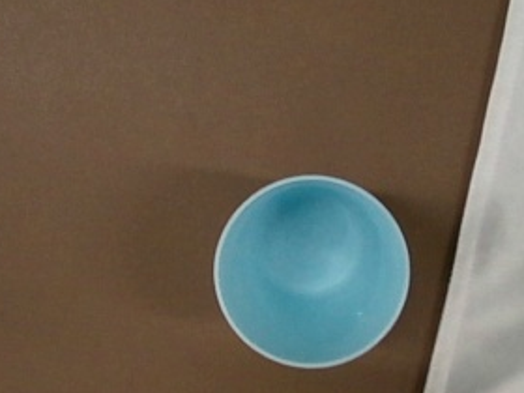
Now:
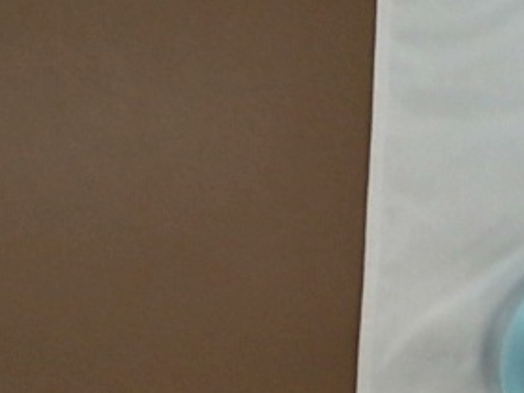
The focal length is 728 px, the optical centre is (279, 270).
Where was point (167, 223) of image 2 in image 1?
[130, 185]
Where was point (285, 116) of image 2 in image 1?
[351, 31]
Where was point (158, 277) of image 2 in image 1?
[104, 273]
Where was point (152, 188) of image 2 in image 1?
[111, 122]
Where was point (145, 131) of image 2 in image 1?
[109, 24]
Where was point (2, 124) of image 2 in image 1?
out of view
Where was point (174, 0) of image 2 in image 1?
out of view
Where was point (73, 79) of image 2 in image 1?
out of view
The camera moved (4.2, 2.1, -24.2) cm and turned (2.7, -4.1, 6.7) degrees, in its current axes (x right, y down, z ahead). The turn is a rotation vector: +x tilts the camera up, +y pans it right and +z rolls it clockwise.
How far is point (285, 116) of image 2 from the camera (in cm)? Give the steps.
Same point in image 1: (351, 31)
Lens distortion: small
Without the rotation = (351, 31) rotated by (-2.7, 4.1, -6.7) degrees = (376, 57)
Shift in x = 376 - 285 = 91 px
Pixels from centre = 376 - 279 = 97 px
Depth = (focal length * move right - pixels from centre * move ahead) / shift = (728 * 4.2 - 97 * (-24.2)) / 91 = (3057.6 - (-2347.4)) / 91 = 5405 / 91 = 59.4 cm
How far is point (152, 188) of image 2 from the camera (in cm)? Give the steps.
Same point in image 1: (111, 122)
Lens distortion: small
Without the rotation = (111, 122) rotated by (-2.7, 4.1, -6.7) degrees = (152, 176)
Shift in y = 176 - 188 = -12 px
Pixels from centre = 176 - 270 = -94 px
Depth = (focal length * move down - pixels from centre * move ahead) / shift = (728 * 2.1 - (-94) * (-24.2)) / (-12) = (1528.8 - 2274.8) / (-12) = -746 / (-12) = 62.2 cm
